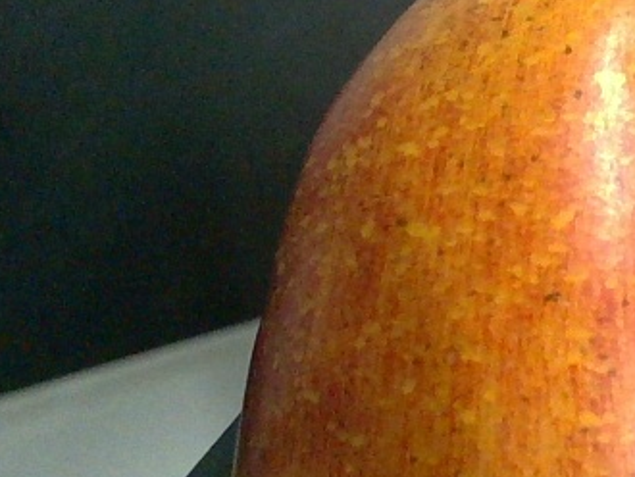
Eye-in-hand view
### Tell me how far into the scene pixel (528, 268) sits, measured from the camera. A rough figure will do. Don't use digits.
fifty-seven millimetres

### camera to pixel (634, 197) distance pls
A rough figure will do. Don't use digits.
fifty-seven millimetres

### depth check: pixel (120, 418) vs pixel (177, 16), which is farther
pixel (177, 16)

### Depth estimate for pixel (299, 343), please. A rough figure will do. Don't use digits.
sixty-seven millimetres

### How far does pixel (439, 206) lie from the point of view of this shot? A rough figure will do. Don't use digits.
sixty-one millimetres

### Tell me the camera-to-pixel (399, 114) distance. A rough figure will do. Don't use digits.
sixty-seven millimetres

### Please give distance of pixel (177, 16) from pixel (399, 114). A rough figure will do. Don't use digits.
four hundred twenty-five millimetres

